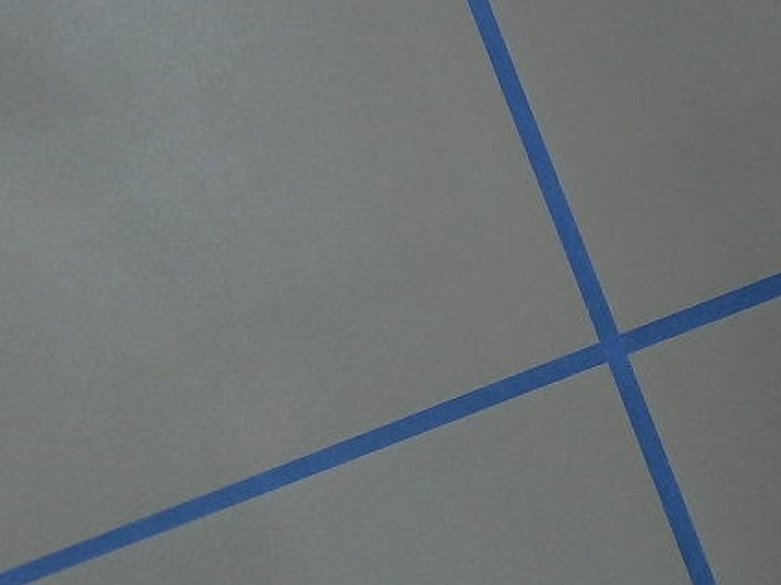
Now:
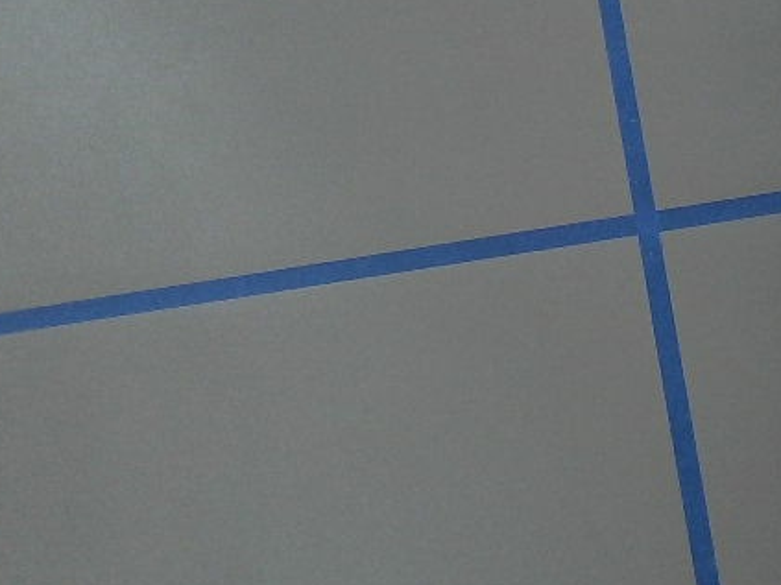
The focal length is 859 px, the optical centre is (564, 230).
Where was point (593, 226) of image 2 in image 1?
[564, 362]
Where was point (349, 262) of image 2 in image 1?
[352, 442]
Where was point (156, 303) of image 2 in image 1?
[195, 512]
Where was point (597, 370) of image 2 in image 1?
[597, 499]
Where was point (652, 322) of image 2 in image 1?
[639, 443]
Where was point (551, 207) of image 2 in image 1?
[521, 352]
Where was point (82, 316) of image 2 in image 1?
[137, 536]
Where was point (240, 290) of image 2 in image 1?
[264, 486]
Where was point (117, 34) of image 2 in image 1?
[107, 274]
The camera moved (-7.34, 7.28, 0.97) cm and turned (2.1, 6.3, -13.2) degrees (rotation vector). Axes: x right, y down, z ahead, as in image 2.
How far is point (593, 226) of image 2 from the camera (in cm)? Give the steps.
Match in image 1: (564, 362)
Lens distortion: small
Corrected for the turn = (564, 362) rotated by (-2.1, -6.3, 13.2) degrees = (435, 381)
Parallax in x = 435 - 593 = -158 px
Pixels from centre = 435 - 564 = -129 px
Depth = (focal length · move right - pixels from centre · move ahead) / parallax = (859 · (-7.34) - (-129) · 0.97) / (-158) = (-6305.06 - (-125.13)) / (-158) = -6179.93 / (-158) = 39.1 cm
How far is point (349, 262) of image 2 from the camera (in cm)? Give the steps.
Match in image 1: (352, 442)
Lens distortion: small
Corrected for the turn = (352, 442) rotated by (-2.1, -6.3, 13.2) degrees = (198, 416)
Parallax in y = 416 - 262 = 154 px
Pixels from centre = 416 - 230 = 186 px
Depth = (focal length · move down - pixels from centre · move ahead) / parallax = (859 · 7.28 - 186 · 0.97) / 154 = (6253.52 - 180.42) / 154 = 6073.1 / 154 = 39.4 cm
